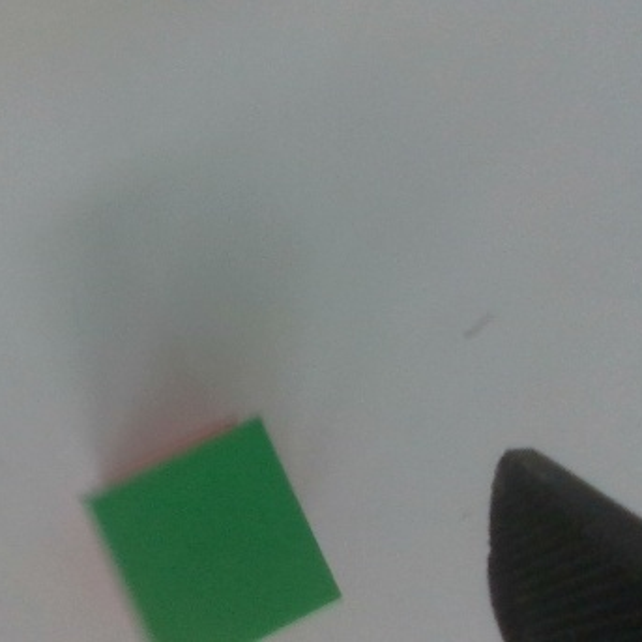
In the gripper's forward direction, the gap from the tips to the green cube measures 2.8 in.
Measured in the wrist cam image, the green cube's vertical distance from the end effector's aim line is 2.1 in down.
